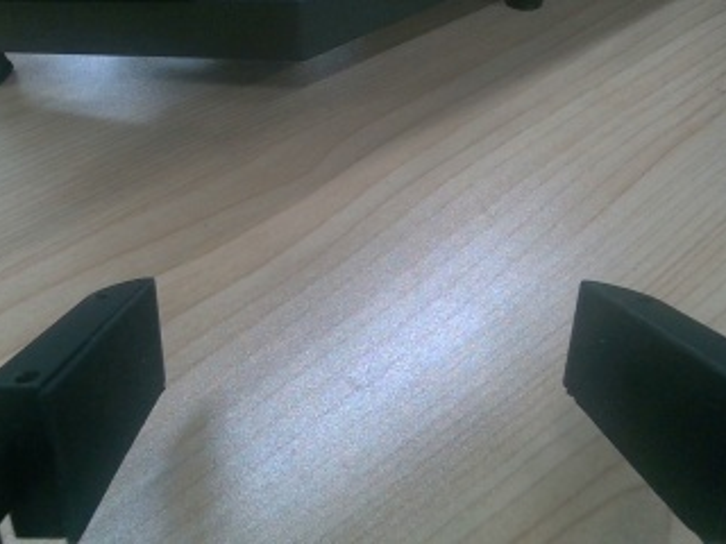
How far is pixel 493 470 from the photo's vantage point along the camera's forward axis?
11.1cm

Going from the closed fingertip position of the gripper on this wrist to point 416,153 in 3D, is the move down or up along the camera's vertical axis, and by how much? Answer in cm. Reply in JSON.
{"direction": "up", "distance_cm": 4.9}

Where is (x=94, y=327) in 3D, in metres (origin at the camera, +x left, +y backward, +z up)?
(0.041, -0.072, -0.009)

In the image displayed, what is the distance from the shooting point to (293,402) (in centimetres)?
11.8

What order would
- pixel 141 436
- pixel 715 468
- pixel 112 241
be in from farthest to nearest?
pixel 112 241 > pixel 141 436 > pixel 715 468

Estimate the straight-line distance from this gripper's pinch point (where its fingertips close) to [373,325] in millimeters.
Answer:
19

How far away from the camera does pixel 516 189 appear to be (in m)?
0.16

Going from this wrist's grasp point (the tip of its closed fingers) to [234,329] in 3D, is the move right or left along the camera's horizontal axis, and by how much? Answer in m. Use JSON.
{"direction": "left", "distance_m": 0.034}

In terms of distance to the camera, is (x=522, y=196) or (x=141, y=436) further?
(x=522, y=196)

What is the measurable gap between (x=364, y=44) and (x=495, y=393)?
16.2 centimetres

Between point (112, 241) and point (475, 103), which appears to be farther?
point (475, 103)

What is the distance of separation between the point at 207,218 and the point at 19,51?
10.5 centimetres

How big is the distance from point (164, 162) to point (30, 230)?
0.05 meters

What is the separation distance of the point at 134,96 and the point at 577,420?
18.9 centimetres

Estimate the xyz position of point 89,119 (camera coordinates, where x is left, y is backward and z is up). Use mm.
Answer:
(105, -180, 59)

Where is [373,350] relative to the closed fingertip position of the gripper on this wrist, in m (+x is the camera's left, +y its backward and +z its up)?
(-0.002, -0.013, -0.012)

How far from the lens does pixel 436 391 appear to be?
121 mm

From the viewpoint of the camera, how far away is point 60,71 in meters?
0.20

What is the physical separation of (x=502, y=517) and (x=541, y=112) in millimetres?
144

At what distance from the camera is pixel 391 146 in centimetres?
17.5

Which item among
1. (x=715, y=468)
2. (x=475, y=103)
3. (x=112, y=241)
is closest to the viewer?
(x=715, y=468)

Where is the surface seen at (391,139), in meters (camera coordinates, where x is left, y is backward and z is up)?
(-0.010, -0.177, 0.047)

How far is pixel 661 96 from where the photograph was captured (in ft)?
0.64

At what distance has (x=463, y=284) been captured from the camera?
0.461 feet

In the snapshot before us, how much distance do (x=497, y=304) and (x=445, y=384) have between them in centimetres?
2.9

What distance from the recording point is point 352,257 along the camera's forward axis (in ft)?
0.47

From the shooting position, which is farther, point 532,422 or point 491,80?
point 491,80
